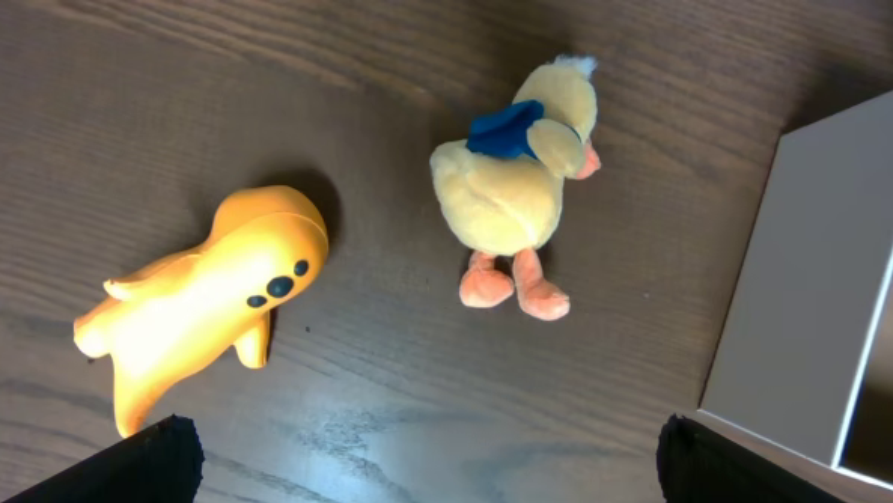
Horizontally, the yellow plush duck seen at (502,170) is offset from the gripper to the right.
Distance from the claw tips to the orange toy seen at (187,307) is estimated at 18.8cm.
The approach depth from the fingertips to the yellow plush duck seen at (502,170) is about 17.6cm.
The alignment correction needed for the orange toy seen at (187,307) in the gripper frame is 11.7cm left and 5.1cm down.
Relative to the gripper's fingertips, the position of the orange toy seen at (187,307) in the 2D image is higher.
